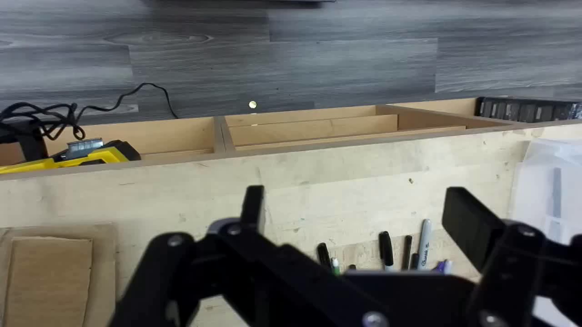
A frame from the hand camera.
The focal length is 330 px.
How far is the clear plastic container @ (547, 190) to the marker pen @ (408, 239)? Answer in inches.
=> 9.4 inches
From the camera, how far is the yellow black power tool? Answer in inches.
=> 21.9 inches
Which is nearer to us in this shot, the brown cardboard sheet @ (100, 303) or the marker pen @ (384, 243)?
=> the brown cardboard sheet
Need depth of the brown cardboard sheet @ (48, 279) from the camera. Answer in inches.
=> 13.8 inches
